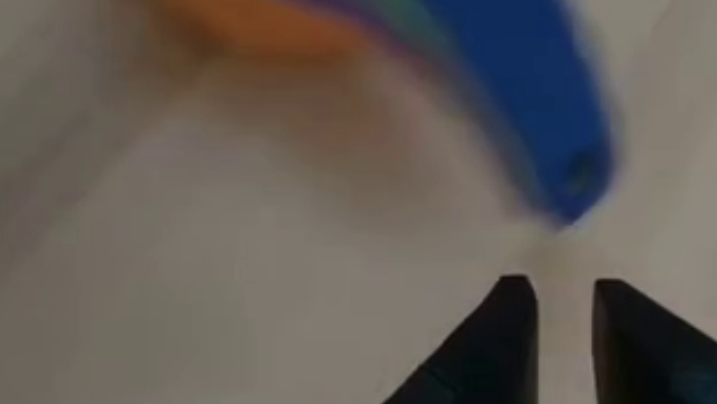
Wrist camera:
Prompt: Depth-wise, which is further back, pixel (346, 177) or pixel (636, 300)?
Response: Pixel (346, 177)

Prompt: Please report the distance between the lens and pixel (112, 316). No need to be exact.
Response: 20 cm

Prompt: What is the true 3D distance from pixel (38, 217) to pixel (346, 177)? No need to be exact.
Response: 8 cm

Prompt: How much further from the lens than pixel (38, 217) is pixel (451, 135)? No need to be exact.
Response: 4 cm

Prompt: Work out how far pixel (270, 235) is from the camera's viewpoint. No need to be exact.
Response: 21 cm

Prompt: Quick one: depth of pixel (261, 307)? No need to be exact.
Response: 21 cm

